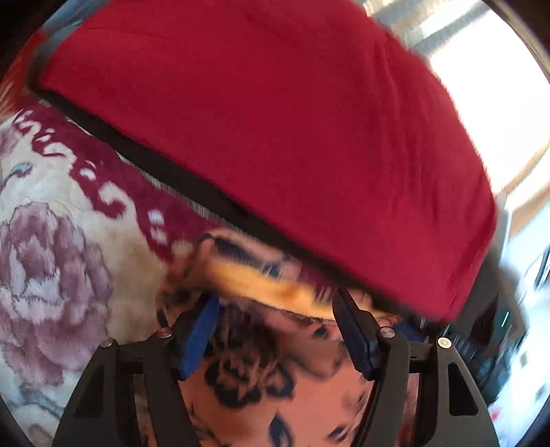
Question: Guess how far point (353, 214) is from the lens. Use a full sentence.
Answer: The z-distance from the camera to point (353, 214) is 32.6cm.

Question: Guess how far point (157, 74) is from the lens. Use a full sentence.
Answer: The z-distance from the camera to point (157, 74) is 20.2cm.

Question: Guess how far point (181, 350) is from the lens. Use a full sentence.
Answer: The z-distance from the camera to point (181, 350) is 6.7cm.

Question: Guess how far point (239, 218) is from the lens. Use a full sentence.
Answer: The z-distance from the camera to point (239, 218) is 28.2cm.

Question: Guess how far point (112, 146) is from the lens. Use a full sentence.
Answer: The z-distance from the camera to point (112, 146) is 19.3cm.

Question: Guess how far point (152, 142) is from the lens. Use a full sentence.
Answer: The z-distance from the camera to point (152, 142) is 23.1cm.

